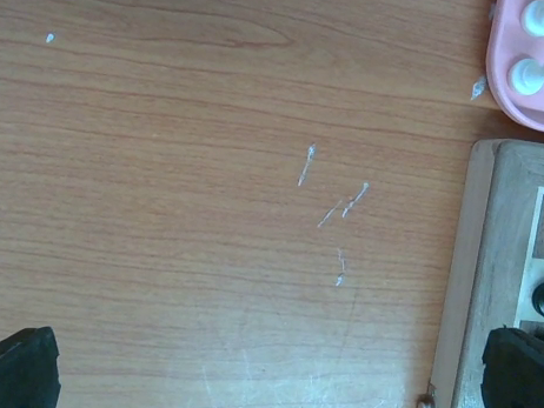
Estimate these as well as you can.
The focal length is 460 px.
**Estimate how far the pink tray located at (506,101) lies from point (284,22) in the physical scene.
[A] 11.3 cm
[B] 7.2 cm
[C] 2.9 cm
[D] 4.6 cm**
A

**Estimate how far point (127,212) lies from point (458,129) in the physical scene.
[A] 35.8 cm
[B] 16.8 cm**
B

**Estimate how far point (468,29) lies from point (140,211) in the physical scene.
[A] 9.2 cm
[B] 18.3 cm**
B

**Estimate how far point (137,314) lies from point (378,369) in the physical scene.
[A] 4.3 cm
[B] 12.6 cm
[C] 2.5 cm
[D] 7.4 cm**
B

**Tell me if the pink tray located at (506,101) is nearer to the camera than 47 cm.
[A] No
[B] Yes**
B

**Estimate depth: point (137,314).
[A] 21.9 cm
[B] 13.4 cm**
A

